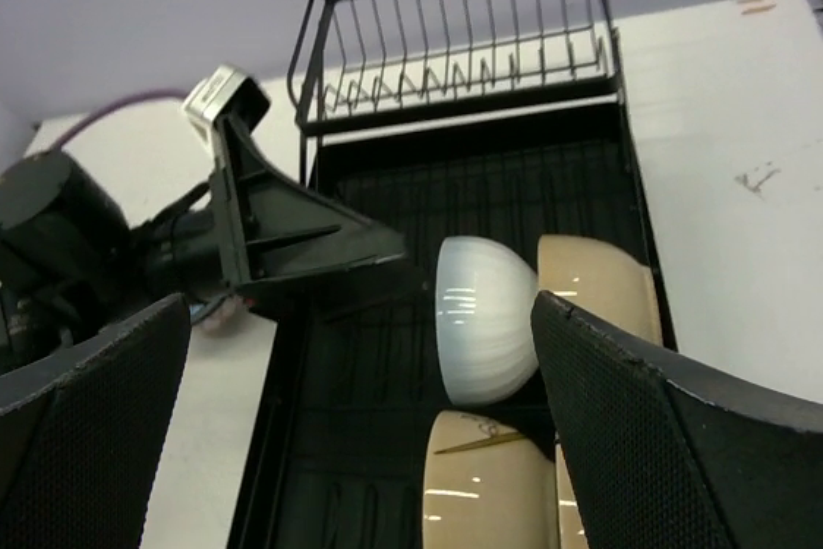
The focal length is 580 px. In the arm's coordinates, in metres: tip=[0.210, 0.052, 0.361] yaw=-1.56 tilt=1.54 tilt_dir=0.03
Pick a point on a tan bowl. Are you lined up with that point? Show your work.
Tan bowl: pixel (489, 498)
Going straight down, the gripper lands at: (495, 478)
Error right in the image ~ -0.004 m
Error up in the image ~ -0.010 m
Image right, in the arm's axes = (cos(yaw), sin(yaw)) = (cos(-1.56), sin(-1.56)) = (0.011, -1.000)
Image up, in the arm's axes = (-sin(yaw), cos(yaw)) = (1.000, 0.011)
Move = error right * image right + error up * image up = -0.004 * (0.011, -1.000) + (-0.010) * (1.000, 0.011) = (-0.010, 0.004) m
Goal = tip + move = (0.210, 0.052) + (-0.010, 0.004) = (0.200, 0.056) m
Length of the move = sqrt((-0.010)**2 + 0.004**2) = 0.011 m
Lined up (within 0.02 m)? 0.011 < 0.02, so yes
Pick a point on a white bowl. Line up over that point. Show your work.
White bowl: pixel (486, 287)
Going straight down, the gripper lands at: (495, 478)
Error right in the image ~ 0.010 m
Error up in the image ~ 0.107 m
Image right, in the arm's axes = (cos(yaw), sin(yaw)) = (cos(-1.56), sin(-1.56)) = (0.011, -1.000)
Image up, in the arm's axes = (-sin(yaw), cos(yaw)) = (1.000, 0.011)
Move = error right * image right + error up * image up = 0.010 * (0.011, -1.000) + 0.107 * (1.000, 0.011) = (0.107, -0.009) m
Goal = tip + move = (0.210, 0.052) + (0.107, -0.009) = (0.317, 0.043) m
Length of the move = sqrt(0.107**2 + (-0.009)**2) = 0.107 m
Already lined up (within 0.02 m)? 0.107 >= 0.02, so no
